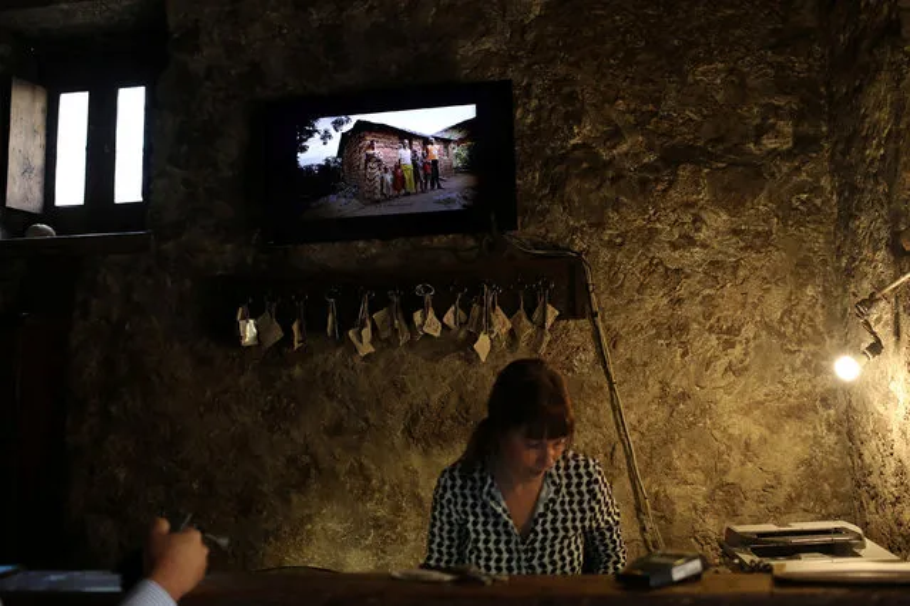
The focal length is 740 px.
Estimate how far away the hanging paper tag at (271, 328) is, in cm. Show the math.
Edge pixels: (257, 318), (276, 343)
Actual size ≈ 12.1 cm
Size in the image = sqrt((276 - 257)^2 + (343 - 318)^2) = 31 px
Depth = focal length * actual size / size in the image = 740 * 12.1 / 31 = 288.8 cm
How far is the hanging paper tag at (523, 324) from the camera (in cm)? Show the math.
Edge pixels: (520, 308), (520, 345)
Actual size ≈ 14.2 cm
Size in the image = 345 - 308 = 37 px
Depth = focal length * actual size / size in the image = 740 * 14.2 / 37 = 284.0 cm
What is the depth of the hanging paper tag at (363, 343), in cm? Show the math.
Edge pixels: (356, 327), (369, 354)
Actual size ≈ 11.5 cm
Size in the image = sqrt((369 - 356)^2 + (354 - 327)^2) = 30 px
Depth = focal length * actual size / size in the image = 740 * 11.5 / 30 = 283.7 cm
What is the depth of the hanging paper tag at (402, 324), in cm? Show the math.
Edge pixels: (398, 307), (406, 343)
Actual size ≈ 14.3 cm
Size in the image = sqrt((406 - 398)^2 + (343 - 307)^2) = 37 px
Depth = focal length * actual size / size in the image = 740 * 14.3 / 37 = 286.0 cm
